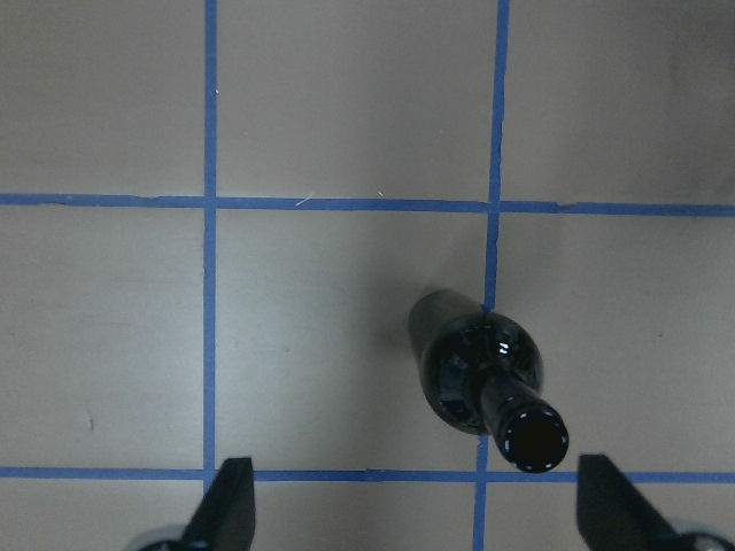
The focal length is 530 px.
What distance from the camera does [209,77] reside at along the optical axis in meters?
0.440

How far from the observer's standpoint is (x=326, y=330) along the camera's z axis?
45.8 cm

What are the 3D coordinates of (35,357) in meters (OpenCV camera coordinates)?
(-0.291, 0.071, 0.457)

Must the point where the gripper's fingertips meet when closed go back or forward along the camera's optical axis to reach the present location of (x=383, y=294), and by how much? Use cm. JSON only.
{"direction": "forward", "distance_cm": 29.6}

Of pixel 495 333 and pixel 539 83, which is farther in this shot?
pixel 539 83

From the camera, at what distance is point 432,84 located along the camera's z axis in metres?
0.443

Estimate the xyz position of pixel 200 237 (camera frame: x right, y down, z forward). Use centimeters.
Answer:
(-14.6, -3.2, 45.0)

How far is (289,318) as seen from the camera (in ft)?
1.500

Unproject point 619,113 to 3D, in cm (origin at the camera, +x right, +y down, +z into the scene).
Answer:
(20.8, -13.7, 44.7)

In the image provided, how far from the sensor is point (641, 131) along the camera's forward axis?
0.449 meters

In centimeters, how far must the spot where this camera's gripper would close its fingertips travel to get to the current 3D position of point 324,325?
30.3

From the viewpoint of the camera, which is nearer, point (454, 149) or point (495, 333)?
point (495, 333)

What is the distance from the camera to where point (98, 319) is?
455 mm

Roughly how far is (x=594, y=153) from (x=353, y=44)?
222 millimetres

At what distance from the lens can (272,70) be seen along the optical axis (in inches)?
17.33

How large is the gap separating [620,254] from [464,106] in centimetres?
18.5

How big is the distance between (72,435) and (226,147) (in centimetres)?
28.5

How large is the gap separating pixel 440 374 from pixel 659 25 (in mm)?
362

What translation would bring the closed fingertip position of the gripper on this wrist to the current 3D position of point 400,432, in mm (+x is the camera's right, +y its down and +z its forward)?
(12, 80, 306)

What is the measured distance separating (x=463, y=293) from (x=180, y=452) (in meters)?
0.283

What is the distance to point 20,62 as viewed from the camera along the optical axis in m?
0.437

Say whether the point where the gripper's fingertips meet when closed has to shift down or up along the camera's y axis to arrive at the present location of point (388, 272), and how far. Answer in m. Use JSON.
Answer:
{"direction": "up", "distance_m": 0.060}

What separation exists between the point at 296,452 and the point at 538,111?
0.359m

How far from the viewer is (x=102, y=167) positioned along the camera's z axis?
0.444 meters
